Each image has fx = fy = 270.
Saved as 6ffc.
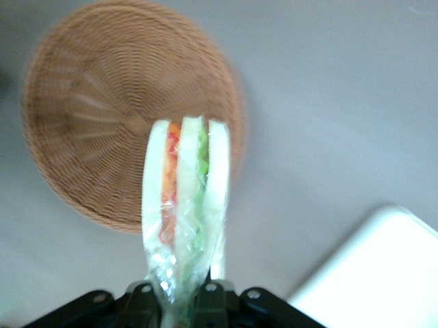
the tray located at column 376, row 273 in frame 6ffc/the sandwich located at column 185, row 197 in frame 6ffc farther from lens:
the tray
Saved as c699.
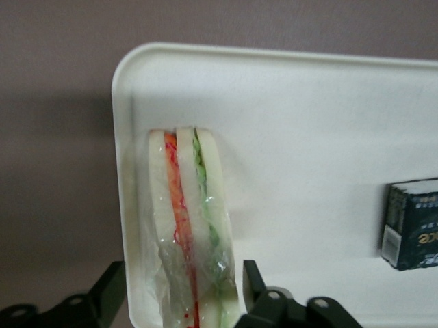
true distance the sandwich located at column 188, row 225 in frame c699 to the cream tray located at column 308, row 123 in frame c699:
12.1 cm
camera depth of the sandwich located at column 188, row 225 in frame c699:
15.7 cm
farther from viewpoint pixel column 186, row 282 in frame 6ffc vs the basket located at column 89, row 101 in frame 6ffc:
the basket located at column 89, row 101 in frame 6ffc
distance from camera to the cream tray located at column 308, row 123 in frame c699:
20.5 cm
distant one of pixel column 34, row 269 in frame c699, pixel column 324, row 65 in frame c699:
pixel column 34, row 269 in frame c699
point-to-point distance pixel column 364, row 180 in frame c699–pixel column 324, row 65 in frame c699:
10.1 cm
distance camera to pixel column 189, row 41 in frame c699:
18.4 cm
